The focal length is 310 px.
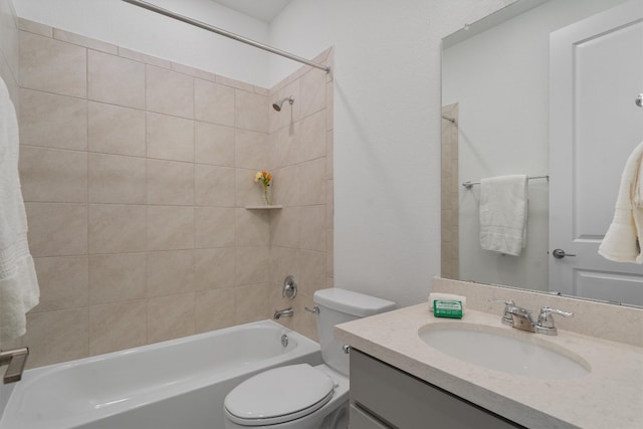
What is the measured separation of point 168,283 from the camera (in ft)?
6.61

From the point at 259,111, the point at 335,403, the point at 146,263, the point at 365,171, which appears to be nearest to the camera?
the point at 335,403

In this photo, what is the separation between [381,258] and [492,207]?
0.57 m

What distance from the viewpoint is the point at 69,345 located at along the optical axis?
171 cm

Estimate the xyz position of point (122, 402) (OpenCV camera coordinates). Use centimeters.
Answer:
(-85, 80, 133)

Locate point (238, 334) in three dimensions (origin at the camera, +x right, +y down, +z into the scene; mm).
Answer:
(-591, 852, 2225)

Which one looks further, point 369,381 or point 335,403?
point 335,403

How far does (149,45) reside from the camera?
1.96 m

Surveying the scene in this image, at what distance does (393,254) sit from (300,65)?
1420 mm

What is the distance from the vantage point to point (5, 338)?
71cm

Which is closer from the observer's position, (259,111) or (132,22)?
(132,22)

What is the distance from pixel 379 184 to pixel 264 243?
120 cm

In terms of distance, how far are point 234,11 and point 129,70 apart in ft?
3.01

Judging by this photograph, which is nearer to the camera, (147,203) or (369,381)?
(369,381)

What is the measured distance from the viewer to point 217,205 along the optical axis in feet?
7.21

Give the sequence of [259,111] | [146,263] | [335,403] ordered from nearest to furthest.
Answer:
[335,403] < [146,263] < [259,111]

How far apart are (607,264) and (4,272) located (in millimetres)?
1436

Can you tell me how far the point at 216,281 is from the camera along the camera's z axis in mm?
2197

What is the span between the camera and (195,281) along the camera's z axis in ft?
6.93

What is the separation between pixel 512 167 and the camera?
107 centimetres

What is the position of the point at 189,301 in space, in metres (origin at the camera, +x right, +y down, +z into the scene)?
(-0.88, 0.58, 2.09)

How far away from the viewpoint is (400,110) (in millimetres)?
1424

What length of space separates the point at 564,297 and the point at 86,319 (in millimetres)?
2229
